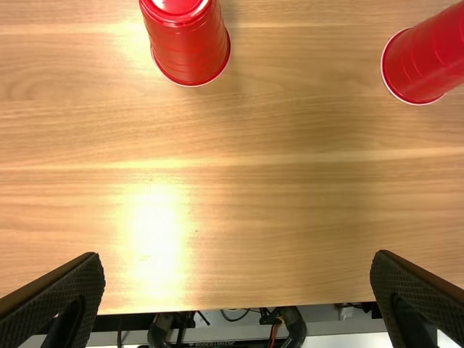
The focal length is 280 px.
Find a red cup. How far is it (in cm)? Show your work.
Location: (423, 57)
Edges: (416, 26), (448, 91)
Span in the image = √((448 − 416)² + (91 − 26)²) = 72 px
Physical span ≈ 8.0 cm
Distance = focal length × physical span / span in the image = 280 × 8.0 / 72 = 31.1 cm
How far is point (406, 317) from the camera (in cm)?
6.7
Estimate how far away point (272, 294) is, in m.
0.346
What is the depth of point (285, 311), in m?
0.365
